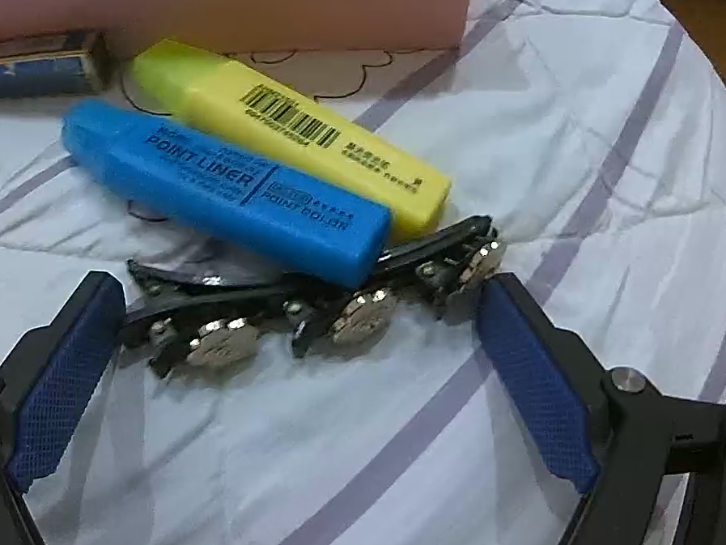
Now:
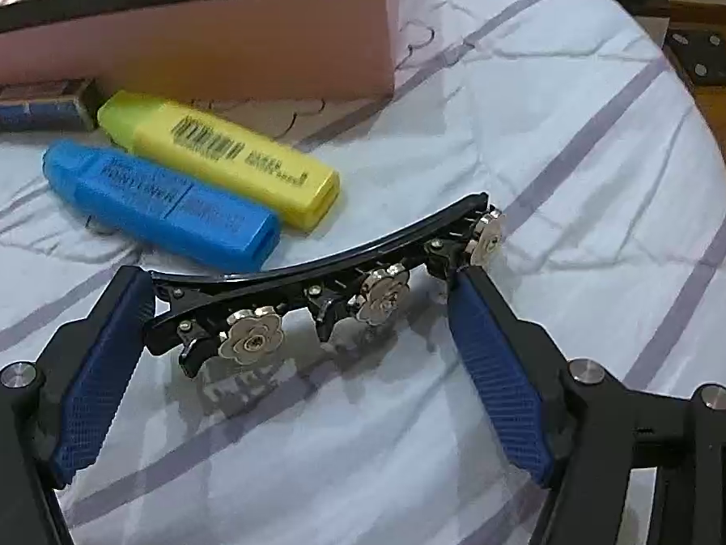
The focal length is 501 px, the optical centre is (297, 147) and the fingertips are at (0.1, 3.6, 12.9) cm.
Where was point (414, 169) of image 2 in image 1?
[513, 123]
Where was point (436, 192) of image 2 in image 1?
[541, 147]
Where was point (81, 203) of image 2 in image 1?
[113, 183]
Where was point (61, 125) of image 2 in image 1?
[57, 89]
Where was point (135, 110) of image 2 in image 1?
[185, 67]
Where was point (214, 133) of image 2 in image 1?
[299, 111]
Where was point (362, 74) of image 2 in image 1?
[438, 26]
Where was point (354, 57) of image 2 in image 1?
[434, 6]
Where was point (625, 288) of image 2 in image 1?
[717, 229]
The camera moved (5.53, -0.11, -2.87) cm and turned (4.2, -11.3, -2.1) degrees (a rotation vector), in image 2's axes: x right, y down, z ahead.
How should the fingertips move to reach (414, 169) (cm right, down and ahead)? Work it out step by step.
Same point in image 1: (513, 123)
Lens distortion: large, but it mostly cancels out here
Corrected for the turn = (513, 123) rotated by (-4.2, 11.3, 2.1) degrees = (643, 170)
Shift in x = 643 - 414 = 229 px
Pixels from centre = 643 - 297 = 346 px
Depth = (focal length * move right - pixels from centre * move ahead) / shift = (501 * 5.53 - 346 * (-2.87)) / 229 = (2770.53 - (-993.02)) / 229 = 3763.55 / 229 = 16.4 cm
Right of the camera = (x - centre x) * depth / focal length = (414 - 297) * 16.4 / 501 = 3.8 cm
Down from the camera = (y - centre y) * depth / focal length = (169 - 147) * 16.4 / 501 = 0.7 cm
From the fingertips = (right, down, depth) - fingertips = (3.8, 0.7, 16.4) - (0.1, 3.6, 12.9) = (3.7, -2.9, 3.5) cm
Would the fingertips close on that exact spot? no
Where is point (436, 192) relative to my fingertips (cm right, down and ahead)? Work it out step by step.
Same point in image 1: (541, 147)
Lens distortion: too large to triangulate
Depth ≈ 14.7 cm
Right of the camera = (x - centre x) * depth / focal length = (436 - 297) * 14.7 / 501 = 4.1 cm
Down from the camera = (y - centre y) * depth / focal length = (192 - 147) * 14.7 / 501 = 1.3 cm
From the fingertips = (right, down, depth) - fingertips = (4.1, 1.3, 14.7) - (0.1, 3.6, 12.9) = (4.0, -2.3, 1.8) cm
Would the fingertips close on that exact spot? no
